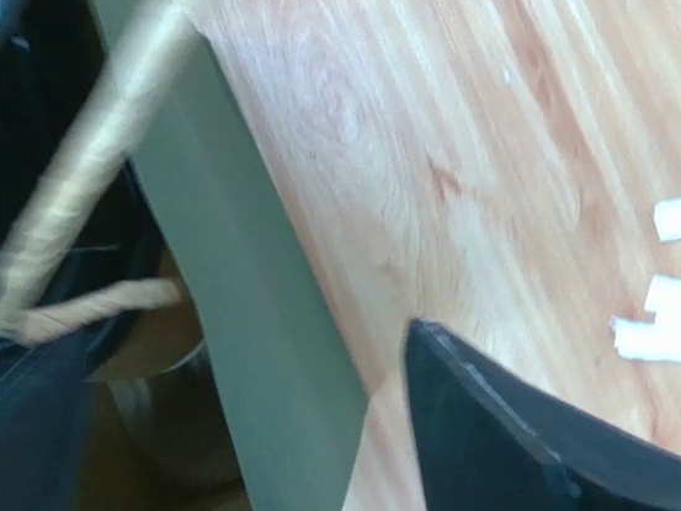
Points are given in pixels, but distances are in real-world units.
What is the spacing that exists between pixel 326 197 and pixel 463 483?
0.304m

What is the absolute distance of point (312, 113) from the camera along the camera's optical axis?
0.411 m

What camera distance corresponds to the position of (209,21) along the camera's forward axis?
1.366ft

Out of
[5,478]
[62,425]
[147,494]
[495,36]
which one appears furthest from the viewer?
[495,36]

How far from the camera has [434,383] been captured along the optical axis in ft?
0.430

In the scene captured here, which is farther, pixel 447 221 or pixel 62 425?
pixel 447 221

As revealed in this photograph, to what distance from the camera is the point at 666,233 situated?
39.9 cm

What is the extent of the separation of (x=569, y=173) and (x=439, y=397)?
0.299 m

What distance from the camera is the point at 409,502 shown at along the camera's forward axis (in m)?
0.402

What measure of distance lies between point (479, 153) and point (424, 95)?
4.0 centimetres

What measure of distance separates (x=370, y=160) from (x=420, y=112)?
0.114ft

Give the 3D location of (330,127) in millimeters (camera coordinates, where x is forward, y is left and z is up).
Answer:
(411, 6, 66)

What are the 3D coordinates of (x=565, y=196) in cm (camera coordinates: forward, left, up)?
(40.3, -10.9, 2.9)

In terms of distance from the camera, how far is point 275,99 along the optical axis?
412 millimetres

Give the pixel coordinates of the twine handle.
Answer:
[118, 139]

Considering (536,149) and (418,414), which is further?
(536,149)

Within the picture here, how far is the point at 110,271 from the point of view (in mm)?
190

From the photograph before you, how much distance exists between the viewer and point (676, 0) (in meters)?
0.404
